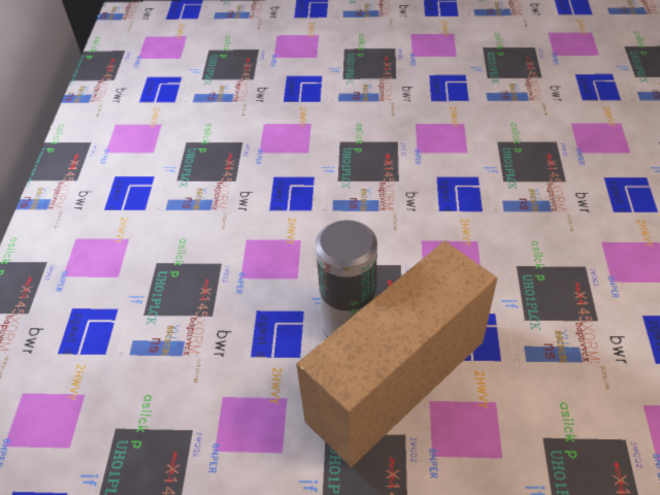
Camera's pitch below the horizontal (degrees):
51
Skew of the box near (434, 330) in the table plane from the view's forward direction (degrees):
49
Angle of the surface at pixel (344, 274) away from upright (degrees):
0
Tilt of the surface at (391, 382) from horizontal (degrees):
89
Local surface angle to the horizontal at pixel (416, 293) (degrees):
0
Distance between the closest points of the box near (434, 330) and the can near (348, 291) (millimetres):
18
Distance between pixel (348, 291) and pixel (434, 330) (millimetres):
85
